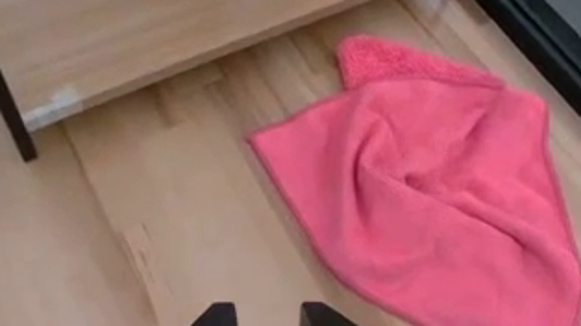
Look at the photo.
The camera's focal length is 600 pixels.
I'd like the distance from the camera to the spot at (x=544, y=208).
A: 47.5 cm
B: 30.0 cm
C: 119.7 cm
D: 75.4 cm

A

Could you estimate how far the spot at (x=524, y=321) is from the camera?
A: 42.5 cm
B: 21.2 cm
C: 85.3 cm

A

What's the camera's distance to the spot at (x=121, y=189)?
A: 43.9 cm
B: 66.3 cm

A

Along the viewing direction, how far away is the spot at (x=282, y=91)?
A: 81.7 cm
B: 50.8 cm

B

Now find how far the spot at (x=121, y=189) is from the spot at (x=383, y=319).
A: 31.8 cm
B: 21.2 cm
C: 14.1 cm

B

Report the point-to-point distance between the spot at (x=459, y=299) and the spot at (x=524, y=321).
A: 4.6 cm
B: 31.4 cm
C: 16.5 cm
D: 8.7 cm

A

